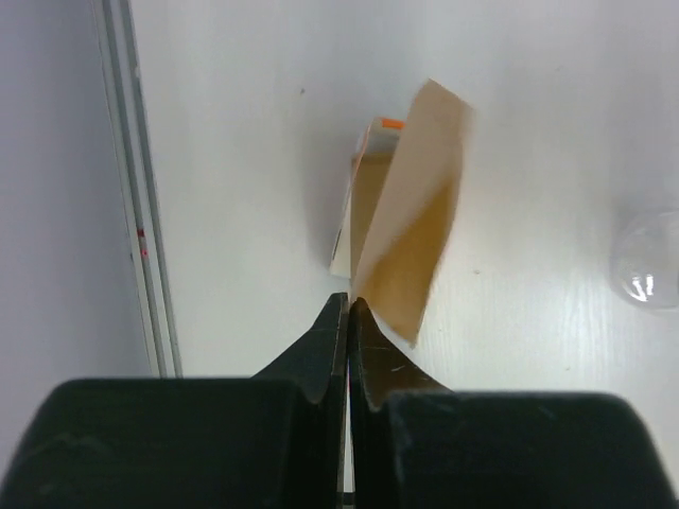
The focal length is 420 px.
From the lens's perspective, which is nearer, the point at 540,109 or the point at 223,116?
the point at 540,109

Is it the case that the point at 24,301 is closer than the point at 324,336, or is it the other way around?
the point at 324,336

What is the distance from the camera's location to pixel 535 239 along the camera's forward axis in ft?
1.156

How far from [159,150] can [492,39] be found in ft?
1.018

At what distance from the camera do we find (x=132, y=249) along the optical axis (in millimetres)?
447

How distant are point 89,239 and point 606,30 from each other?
0.492 meters

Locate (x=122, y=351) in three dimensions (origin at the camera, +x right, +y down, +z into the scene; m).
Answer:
(-0.237, 0.103, 0.438)

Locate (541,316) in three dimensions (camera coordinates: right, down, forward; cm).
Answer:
(17.2, 5.4, 36.1)

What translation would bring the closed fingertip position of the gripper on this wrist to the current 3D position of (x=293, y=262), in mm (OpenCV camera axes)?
(-49, -12, 238)

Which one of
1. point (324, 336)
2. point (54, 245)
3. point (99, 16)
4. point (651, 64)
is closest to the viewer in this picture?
point (324, 336)

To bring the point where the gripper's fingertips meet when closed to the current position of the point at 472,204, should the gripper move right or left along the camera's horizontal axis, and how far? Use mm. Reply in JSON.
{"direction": "right", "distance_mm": 109}

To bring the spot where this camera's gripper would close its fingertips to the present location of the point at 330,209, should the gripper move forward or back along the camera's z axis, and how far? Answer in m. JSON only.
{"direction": "forward", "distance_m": 0.225}

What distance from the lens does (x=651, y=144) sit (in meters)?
0.328

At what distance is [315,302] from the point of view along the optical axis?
1.278ft

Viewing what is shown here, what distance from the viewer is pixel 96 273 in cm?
41.2

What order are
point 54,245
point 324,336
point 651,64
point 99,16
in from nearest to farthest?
point 324,336, point 651,64, point 54,245, point 99,16

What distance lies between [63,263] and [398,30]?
0.361 m

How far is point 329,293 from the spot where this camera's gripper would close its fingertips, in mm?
238

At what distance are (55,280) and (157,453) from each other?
1.361 ft

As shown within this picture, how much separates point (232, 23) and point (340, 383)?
37.8cm

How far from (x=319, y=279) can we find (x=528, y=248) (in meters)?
0.186

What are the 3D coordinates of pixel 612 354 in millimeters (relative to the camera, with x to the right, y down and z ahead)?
(233, 87, 357)

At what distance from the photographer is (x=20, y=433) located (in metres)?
0.326

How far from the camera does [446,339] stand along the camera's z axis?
0.376 meters

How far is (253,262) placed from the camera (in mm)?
392

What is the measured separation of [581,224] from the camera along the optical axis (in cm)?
34.5

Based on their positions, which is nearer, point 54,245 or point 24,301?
point 24,301
